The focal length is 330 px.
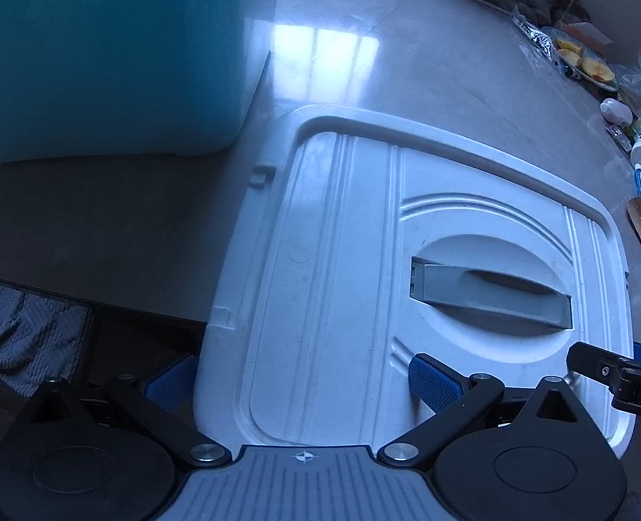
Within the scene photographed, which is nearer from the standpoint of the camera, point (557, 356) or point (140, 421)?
point (140, 421)

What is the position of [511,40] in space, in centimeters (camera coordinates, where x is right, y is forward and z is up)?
(31.1, 37.7, 35.9)

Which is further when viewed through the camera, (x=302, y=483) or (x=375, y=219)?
(x=375, y=219)

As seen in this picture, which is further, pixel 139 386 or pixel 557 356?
pixel 557 356

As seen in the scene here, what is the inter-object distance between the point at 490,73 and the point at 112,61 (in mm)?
351

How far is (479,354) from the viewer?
13.9 cm

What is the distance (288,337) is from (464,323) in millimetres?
82

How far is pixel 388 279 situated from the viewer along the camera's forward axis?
0.149 m

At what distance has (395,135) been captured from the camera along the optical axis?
185 mm

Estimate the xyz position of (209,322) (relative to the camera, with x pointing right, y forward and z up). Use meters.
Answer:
(-0.044, 0.126, -0.024)

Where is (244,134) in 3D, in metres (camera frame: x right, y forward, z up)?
(-0.045, 0.185, 0.076)

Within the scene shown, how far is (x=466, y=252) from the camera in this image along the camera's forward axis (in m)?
0.161

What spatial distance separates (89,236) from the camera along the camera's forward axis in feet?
0.472

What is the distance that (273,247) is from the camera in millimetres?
147

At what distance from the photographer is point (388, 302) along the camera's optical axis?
0.144 metres

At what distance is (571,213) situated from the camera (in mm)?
193

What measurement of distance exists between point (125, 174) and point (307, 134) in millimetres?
107

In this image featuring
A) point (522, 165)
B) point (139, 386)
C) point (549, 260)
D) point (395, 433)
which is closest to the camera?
point (139, 386)

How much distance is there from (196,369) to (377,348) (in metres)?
0.075

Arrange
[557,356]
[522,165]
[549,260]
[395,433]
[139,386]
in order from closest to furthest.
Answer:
[139,386] → [395,433] → [557,356] → [549,260] → [522,165]

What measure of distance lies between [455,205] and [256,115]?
13.2cm

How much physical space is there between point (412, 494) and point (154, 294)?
5.25 inches

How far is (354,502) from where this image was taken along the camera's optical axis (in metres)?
0.045
